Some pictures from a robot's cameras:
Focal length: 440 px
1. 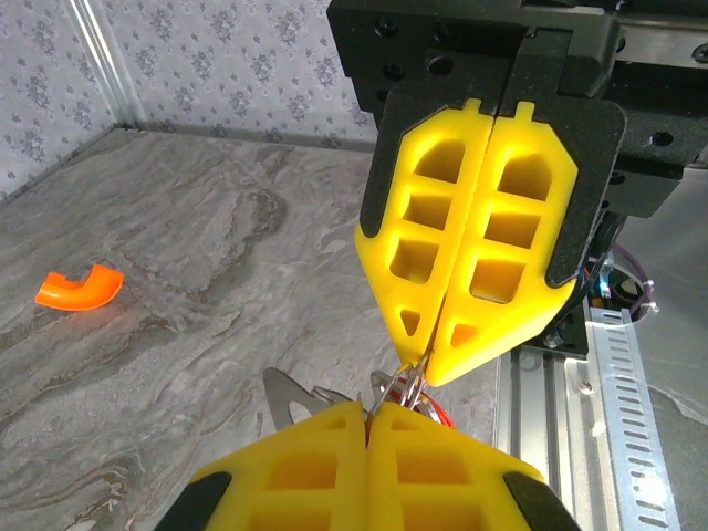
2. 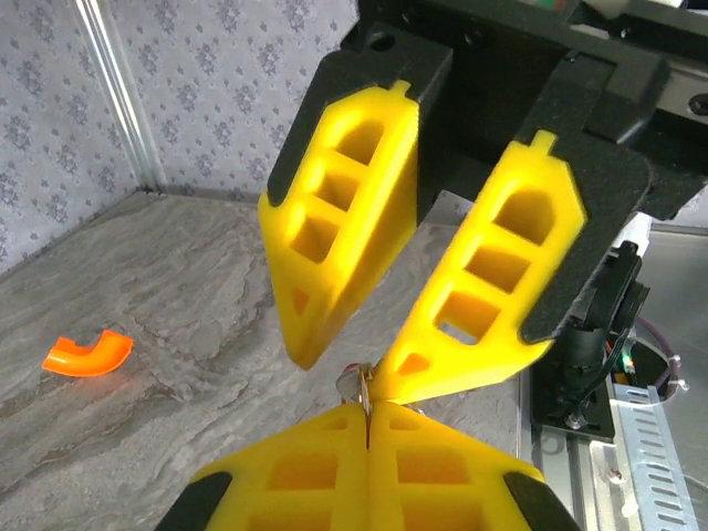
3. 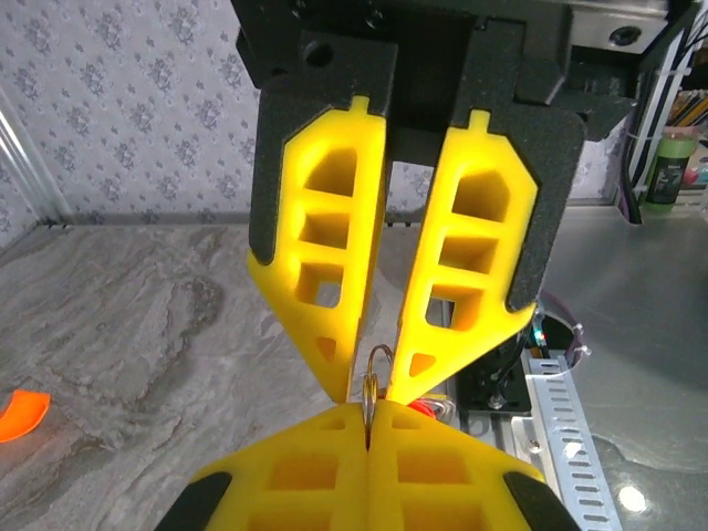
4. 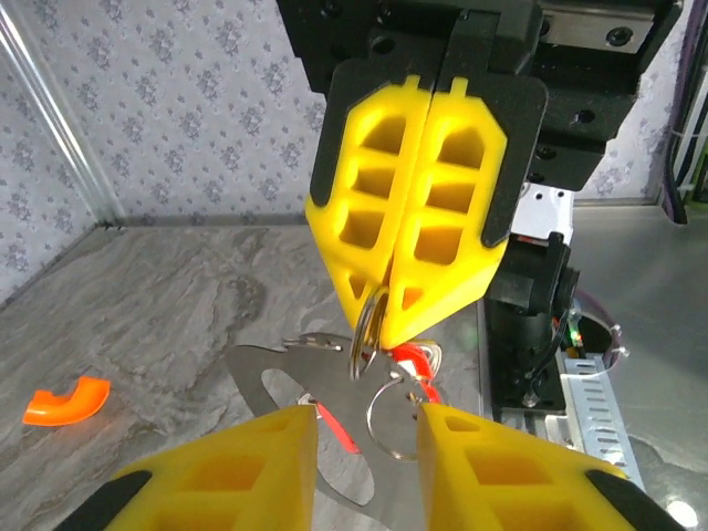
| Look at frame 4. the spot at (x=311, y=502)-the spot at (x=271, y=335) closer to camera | The spot at (x=311, y=502) |
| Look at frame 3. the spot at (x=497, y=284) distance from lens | 9.0 cm |
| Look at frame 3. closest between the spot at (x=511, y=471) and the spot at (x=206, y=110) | The spot at (x=511, y=471) |
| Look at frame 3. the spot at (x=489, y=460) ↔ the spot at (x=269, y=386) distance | 42.9 cm |
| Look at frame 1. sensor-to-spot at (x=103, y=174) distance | 68.9 cm |
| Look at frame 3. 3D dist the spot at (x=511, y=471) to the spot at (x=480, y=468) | 0.4 cm |
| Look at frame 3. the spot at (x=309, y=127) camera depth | 9.0 cm |
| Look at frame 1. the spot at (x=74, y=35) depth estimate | 73.9 cm |
